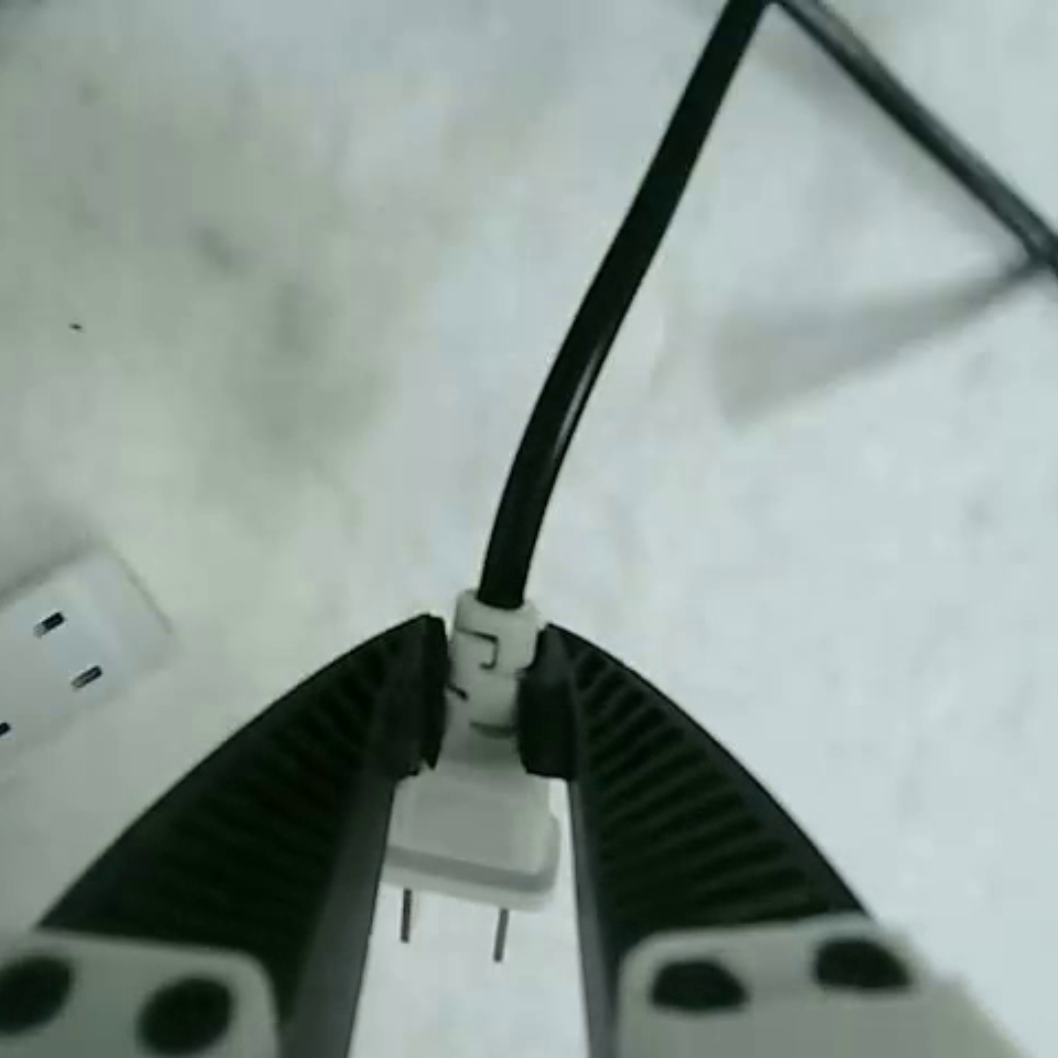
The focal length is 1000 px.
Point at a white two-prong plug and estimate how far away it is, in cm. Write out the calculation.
Pixel: (477, 836)
Edges: (464, 899), (525, 605)
Apparent size = √((525 - 464)² + (899 - 605)²) = 300 px
Real size ≈ 4.3 cm
Distance = focal length × real size / apparent size = 1000 × 4.3 / 300 = 14.3 cm
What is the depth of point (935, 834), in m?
0.22
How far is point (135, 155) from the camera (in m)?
0.20
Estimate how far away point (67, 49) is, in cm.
19.8
